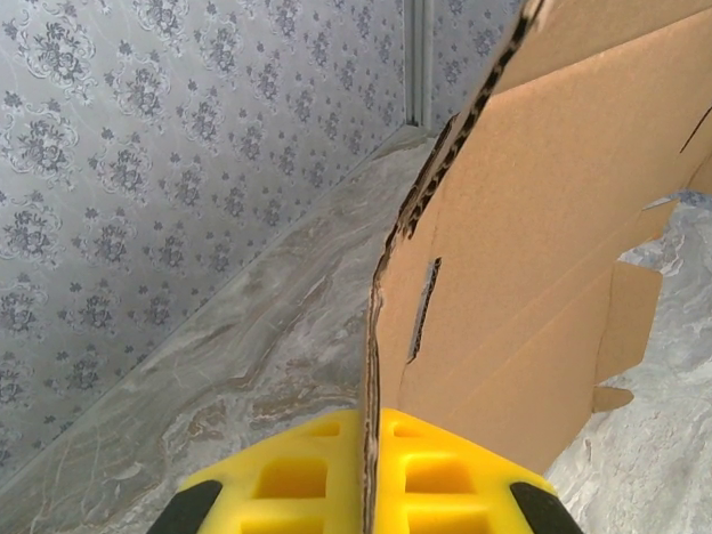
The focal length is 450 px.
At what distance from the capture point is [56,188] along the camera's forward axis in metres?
0.445

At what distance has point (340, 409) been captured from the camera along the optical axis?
20.77 inches

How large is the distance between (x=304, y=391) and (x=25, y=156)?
1.238 ft

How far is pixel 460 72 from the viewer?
0.864 m

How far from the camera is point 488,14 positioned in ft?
2.491

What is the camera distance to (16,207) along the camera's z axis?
422 millimetres

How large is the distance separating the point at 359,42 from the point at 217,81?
0.302 m

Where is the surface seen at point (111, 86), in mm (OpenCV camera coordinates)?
(-248, -183, 450)

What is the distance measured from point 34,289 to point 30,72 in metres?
0.213

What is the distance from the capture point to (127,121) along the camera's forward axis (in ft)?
1.564

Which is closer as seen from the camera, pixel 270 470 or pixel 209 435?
pixel 270 470

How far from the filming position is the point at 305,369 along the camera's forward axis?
0.569m

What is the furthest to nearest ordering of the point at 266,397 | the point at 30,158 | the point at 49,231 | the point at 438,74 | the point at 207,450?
the point at 438,74
the point at 266,397
the point at 207,450
the point at 49,231
the point at 30,158

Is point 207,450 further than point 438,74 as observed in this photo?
No

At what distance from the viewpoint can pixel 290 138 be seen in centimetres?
69.6

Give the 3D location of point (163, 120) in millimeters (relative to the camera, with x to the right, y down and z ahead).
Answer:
(-220, -168, 511)

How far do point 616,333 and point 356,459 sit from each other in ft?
1.476

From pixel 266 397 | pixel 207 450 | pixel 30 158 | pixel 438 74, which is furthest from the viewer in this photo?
pixel 438 74

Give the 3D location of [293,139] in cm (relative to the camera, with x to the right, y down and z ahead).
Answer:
(-9.7, -19.9, 70.2)

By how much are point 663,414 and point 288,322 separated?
461mm

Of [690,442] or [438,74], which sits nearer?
[690,442]

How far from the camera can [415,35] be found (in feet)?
2.764

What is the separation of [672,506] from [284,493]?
0.515 metres
